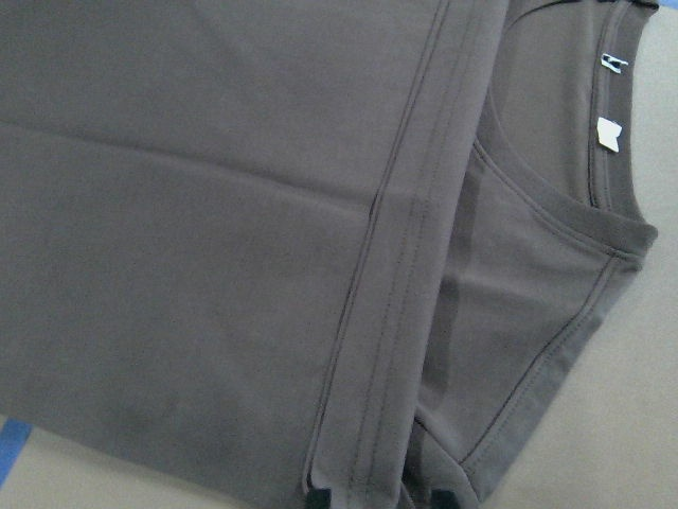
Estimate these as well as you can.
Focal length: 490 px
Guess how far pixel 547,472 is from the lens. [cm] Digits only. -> 19.2
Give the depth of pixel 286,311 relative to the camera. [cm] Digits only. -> 20.5
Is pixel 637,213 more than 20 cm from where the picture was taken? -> Yes
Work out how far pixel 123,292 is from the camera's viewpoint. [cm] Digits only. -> 20.0
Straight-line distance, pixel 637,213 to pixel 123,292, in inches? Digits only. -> 9.7
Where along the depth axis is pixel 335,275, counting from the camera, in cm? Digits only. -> 21.5
